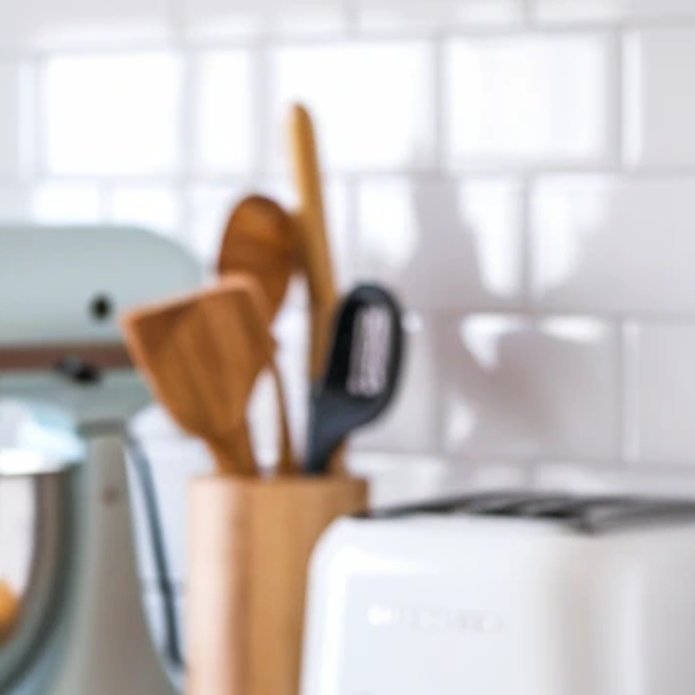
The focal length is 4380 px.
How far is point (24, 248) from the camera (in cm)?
265.9
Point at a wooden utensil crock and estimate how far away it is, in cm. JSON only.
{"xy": [252, 623], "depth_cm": 259.6}
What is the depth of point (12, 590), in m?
2.66
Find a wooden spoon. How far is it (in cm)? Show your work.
Position in the image: (272, 274)
Endpoints: (254, 196), (291, 473)
Apparent size = sqrt((291 - 254)^2 + (473 - 196)^2) = 279 px
Physical size ≈ 17.2 cm
Distance = focal length * physical size / apparent size = 4380 * 17.2 / 279 = 270.0 cm
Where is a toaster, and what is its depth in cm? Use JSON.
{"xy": [539, 664], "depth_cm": 243.0}
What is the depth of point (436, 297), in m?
2.75
